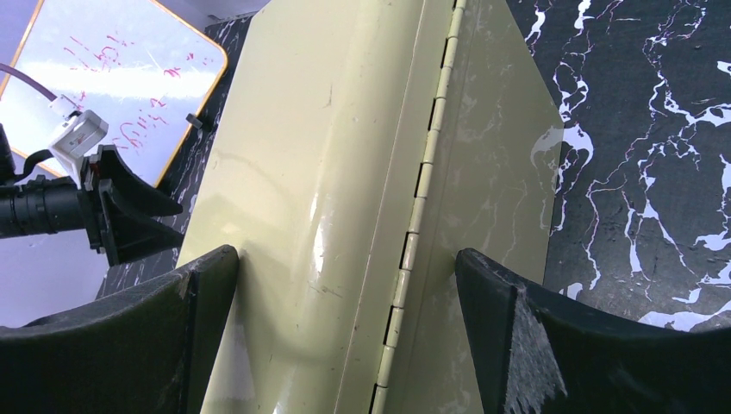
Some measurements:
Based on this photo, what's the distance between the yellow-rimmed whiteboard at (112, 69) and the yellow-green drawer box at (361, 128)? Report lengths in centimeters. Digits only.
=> 67.1
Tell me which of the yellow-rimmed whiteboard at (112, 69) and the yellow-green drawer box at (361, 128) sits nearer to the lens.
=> yellow-green drawer box
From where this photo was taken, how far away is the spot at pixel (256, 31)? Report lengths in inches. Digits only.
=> 8.2
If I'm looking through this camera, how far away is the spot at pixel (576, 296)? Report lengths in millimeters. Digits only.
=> 241
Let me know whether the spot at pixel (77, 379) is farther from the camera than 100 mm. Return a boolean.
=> false
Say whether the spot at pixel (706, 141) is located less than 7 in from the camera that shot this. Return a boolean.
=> false
